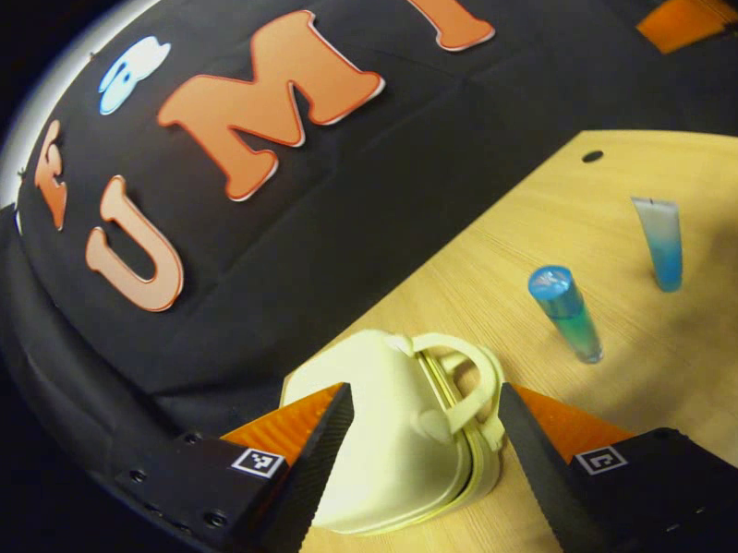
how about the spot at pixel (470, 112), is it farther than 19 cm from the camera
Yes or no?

yes

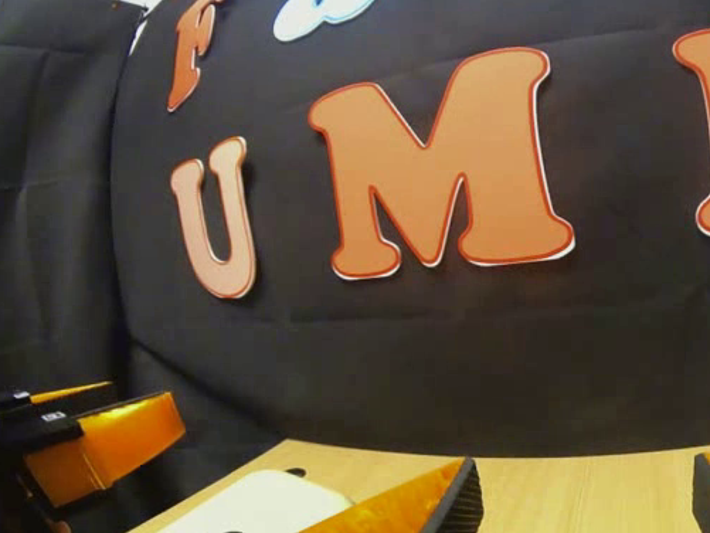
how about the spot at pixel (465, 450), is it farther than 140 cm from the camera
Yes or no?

no

